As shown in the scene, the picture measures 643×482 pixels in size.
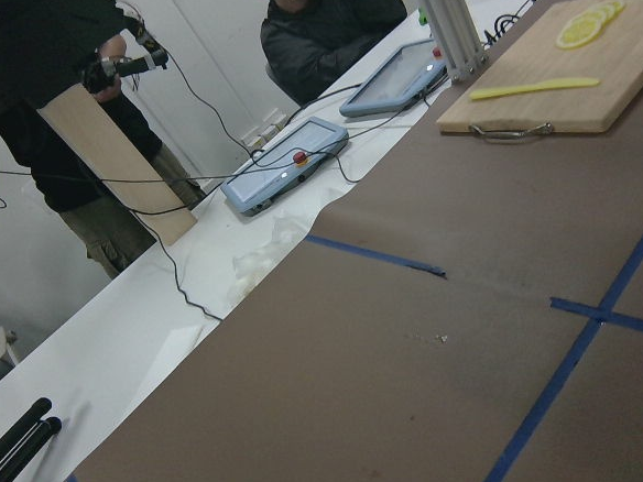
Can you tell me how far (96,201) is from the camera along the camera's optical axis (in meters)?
1.460

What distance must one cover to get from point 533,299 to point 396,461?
0.174m

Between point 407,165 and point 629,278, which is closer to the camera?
point 629,278

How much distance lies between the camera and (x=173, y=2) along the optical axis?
2418 millimetres

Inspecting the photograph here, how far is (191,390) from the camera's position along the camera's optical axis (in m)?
0.576

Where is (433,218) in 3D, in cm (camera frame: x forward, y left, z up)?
(58.3, -12.7, 2.6)

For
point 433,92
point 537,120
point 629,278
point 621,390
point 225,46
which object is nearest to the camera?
point 621,390

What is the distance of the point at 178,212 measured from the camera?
121.5 centimetres

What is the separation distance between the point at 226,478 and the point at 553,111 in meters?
0.520

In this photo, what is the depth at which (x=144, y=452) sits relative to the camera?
0.536 meters

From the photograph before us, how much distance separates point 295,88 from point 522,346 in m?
1.434

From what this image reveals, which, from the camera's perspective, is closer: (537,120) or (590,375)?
(590,375)

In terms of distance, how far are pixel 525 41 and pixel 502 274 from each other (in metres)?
0.470

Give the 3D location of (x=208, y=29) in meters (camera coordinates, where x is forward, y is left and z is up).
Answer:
(2.531, 0.552, 1.038)

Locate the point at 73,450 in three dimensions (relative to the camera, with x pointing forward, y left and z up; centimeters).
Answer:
(78.9, 38.6, -32.6)

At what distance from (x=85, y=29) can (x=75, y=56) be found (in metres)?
0.060

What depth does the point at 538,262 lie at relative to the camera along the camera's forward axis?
0.455m

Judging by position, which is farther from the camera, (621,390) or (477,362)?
(477,362)

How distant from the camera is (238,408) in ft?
1.684

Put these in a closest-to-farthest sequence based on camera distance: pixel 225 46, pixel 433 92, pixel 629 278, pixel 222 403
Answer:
pixel 629 278 < pixel 222 403 < pixel 433 92 < pixel 225 46

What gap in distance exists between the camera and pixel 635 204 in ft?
1.466

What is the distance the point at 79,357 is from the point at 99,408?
0.217 metres

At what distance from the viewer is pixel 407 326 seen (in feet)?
1.567
